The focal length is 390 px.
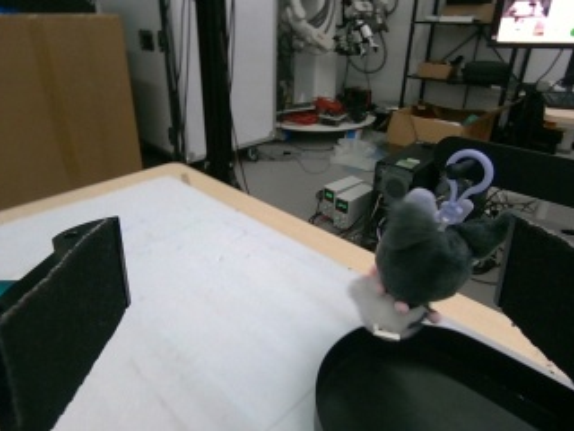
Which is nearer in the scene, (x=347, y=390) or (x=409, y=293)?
(x=409, y=293)

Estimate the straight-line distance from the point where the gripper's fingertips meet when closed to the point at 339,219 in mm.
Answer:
1705

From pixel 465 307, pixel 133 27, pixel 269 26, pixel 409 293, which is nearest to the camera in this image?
pixel 409 293

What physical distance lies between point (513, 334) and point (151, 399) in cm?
33.4

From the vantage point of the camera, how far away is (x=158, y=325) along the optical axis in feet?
1.183

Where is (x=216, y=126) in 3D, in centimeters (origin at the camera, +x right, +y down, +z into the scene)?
(-26.5, -33.0, 144.0)

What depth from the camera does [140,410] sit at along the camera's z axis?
28.3 centimetres

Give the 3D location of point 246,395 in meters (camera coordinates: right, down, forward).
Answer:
(-0.031, 0.138, 0.298)

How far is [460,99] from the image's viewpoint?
299.5cm

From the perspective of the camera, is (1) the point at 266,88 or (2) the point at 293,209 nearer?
(2) the point at 293,209

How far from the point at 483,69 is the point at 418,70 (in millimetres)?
466

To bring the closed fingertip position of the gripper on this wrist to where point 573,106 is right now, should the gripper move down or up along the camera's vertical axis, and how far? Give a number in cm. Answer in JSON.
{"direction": "up", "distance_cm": 32.8}

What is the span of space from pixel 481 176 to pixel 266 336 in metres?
0.220

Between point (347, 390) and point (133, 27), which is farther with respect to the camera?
point (133, 27)

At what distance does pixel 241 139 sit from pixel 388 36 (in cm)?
163.2

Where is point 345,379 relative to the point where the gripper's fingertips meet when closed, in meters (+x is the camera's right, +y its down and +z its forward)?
(0.042, 0.124, 0.199)

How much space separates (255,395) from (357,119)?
2.960 metres

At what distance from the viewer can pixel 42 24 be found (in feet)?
5.086

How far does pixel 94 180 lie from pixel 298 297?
1800mm

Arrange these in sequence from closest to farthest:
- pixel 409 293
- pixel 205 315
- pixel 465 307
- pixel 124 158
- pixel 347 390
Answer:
pixel 409 293 < pixel 347 390 < pixel 205 315 < pixel 465 307 < pixel 124 158

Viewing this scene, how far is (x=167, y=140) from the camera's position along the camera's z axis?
7.536 feet

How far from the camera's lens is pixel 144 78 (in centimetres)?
223.4

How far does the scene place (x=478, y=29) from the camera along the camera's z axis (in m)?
2.810

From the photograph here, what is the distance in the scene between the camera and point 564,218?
197.3cm

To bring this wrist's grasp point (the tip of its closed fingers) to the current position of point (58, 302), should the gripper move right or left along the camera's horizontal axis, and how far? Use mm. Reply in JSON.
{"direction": "left", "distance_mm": 40}

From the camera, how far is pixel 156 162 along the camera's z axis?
7.727 feet

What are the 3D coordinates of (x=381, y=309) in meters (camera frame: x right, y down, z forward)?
(0.066, 0.067, 0.279)
